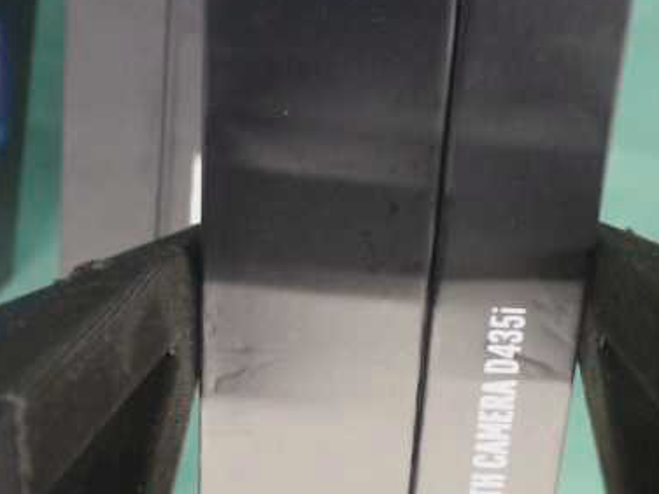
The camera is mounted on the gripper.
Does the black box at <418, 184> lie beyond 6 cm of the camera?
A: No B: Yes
B
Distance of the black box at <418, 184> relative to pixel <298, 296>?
2.2 cm
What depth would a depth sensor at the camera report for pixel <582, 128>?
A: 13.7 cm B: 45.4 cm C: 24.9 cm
A
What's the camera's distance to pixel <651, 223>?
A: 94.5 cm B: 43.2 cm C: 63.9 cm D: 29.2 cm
B
